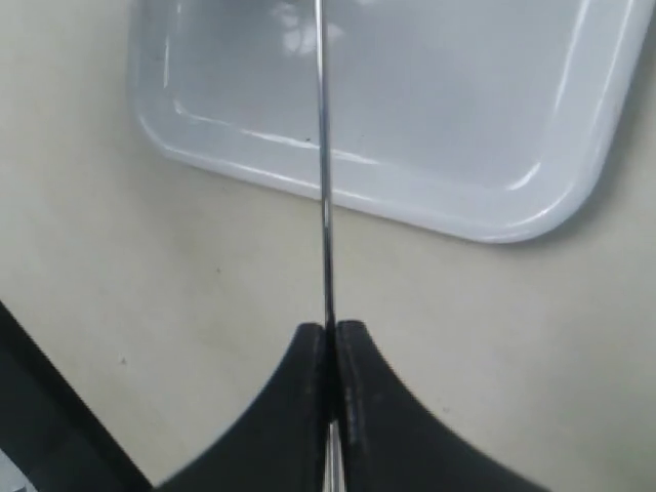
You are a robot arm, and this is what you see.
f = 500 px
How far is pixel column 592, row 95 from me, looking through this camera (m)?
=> Approx. 0.160m.
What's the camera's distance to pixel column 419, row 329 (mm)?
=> Approx. 202mm.
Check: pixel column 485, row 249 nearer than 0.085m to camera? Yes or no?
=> No.
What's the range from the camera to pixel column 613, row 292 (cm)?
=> Approx. 16.9cm.
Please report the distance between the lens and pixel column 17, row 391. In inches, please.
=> Approx. 16.8in.
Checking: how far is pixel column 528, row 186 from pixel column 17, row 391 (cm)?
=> Approx. 44.2cm.
